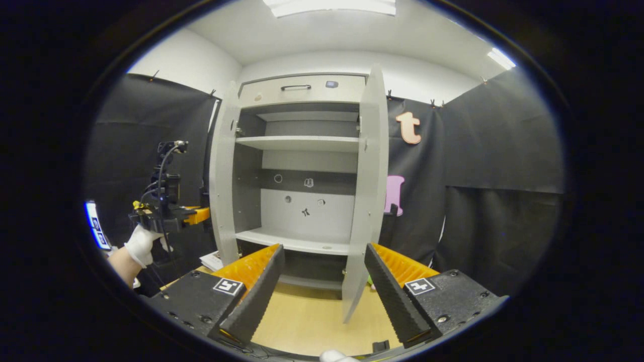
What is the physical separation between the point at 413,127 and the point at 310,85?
286mm

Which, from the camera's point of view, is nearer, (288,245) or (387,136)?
(387,136)

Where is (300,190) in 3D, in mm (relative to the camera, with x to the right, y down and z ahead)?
(-40, 12, 278)

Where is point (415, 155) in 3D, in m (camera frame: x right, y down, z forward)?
(0.216, -0.077, 0.324)

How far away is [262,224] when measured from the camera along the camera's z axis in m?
0.285

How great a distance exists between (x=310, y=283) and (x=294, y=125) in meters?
0.290

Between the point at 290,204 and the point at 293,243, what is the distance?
9.0 cm

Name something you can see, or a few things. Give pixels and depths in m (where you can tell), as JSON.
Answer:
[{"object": "wooden floor", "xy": [312, 322]}, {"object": "grey shoe cabinet", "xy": [302, 143]}, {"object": "booklet", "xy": [211, 260], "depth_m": 0.201}, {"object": "handle", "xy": [296, 87], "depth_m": 0.166}]

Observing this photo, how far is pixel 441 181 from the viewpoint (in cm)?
30.6

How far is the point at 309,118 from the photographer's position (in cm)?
24.0

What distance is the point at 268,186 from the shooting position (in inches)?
11.01

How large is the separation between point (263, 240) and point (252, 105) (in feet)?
0.682

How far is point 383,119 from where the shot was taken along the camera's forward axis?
8.3 cm

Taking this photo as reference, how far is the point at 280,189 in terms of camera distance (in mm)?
279

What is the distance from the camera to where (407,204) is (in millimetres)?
325

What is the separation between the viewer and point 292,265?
0.795 feet

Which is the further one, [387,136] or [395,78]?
[395,78]

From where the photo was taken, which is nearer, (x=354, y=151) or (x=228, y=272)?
(x=228, y=272)
